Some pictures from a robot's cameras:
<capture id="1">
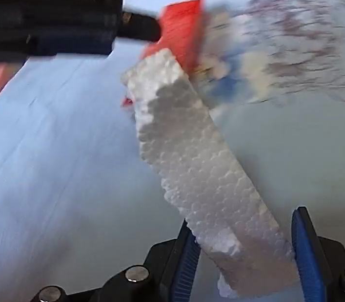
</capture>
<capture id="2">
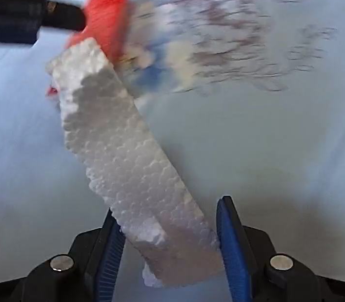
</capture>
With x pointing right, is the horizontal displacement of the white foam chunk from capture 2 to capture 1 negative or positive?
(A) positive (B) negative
A
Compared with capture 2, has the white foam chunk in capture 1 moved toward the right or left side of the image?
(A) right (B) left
A
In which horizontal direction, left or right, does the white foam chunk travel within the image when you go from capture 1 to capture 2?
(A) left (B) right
A
